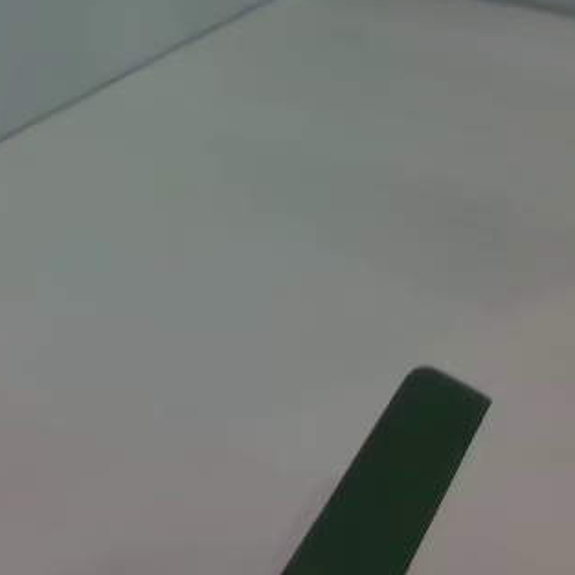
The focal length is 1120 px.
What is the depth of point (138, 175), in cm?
47.0
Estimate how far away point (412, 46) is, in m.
0.628
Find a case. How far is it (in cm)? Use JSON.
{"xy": [394, 480], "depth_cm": 31.1}
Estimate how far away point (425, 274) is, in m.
0.411
